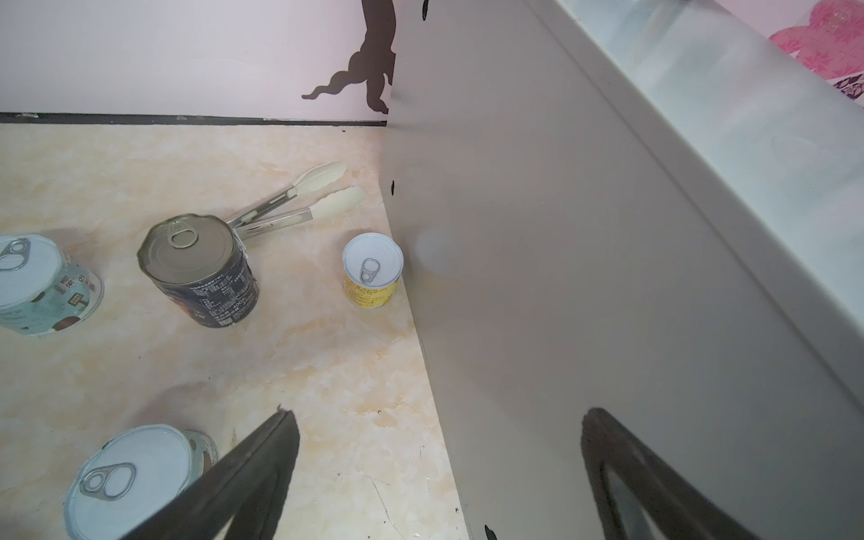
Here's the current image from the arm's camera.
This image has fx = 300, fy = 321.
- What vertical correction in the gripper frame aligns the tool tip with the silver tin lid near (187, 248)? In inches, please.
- 1.3 in down.
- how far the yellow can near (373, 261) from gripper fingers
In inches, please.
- Roughly 11.6 in.
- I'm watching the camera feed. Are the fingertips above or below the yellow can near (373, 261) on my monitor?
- Below.
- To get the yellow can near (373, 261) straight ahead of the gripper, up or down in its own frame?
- Down.
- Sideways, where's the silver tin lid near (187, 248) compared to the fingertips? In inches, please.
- 9.0 in to the left.
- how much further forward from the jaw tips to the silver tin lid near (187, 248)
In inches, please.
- Roughly 7.7 in.
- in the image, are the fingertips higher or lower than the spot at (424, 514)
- Higher.
